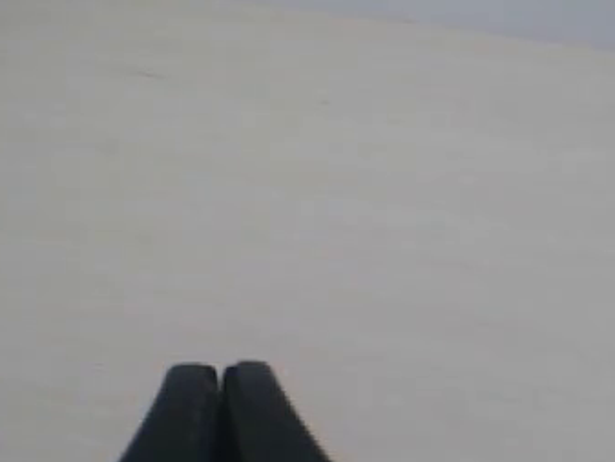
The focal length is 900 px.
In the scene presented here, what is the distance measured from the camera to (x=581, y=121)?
61.3cm

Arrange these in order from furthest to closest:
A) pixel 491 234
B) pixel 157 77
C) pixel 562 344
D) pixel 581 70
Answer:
pixel 581 70 → pixel 157 77 → pixel 491 234 → pixel 562 344

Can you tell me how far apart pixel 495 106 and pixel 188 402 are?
1.747ft

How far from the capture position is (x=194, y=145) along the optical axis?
499 mm

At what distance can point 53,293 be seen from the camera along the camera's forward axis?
38.1 cm

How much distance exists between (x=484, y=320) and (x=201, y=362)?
0.449 ft

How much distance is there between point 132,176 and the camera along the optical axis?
1.521 ft

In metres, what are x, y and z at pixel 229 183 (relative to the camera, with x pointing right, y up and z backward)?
(-0.041, 0.025, -0.474)

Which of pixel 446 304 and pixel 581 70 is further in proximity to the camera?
pixel 581 70

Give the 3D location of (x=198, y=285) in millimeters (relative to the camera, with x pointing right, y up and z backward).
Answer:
(-49, -25, -405)

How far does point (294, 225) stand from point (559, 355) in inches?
5.32

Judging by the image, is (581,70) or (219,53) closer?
(219,53)

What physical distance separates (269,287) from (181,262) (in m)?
0.042

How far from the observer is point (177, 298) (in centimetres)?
39.5

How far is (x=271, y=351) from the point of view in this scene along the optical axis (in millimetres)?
381

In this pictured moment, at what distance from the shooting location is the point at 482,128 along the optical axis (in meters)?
0.578

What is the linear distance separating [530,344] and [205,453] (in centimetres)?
34.5

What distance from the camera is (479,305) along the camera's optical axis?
0.434 meters

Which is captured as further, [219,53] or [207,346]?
[219,53]

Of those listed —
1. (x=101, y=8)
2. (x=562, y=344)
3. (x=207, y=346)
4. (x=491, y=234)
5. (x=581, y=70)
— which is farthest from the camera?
(x=581, y=70)

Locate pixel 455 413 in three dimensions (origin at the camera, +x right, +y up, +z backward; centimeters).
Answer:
(5.8, -7.3, -37.6)

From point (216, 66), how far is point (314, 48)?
83 millimetres

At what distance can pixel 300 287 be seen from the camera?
418 millimetres
